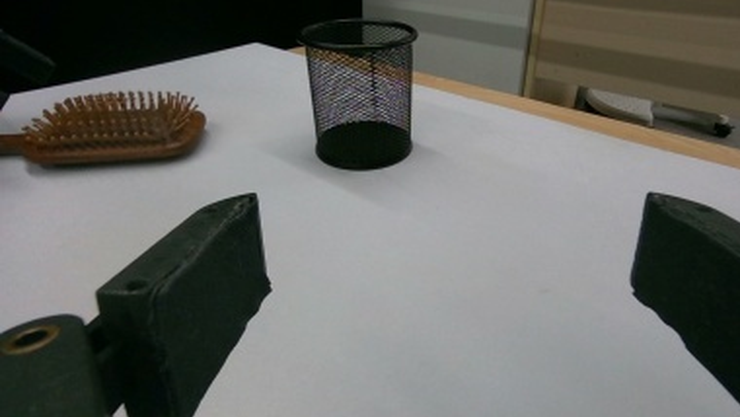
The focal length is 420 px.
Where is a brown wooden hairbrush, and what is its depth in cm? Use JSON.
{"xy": [110, 127], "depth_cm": 35.5}
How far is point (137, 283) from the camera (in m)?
0.06
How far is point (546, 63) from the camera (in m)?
1.46
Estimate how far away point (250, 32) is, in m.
1.55
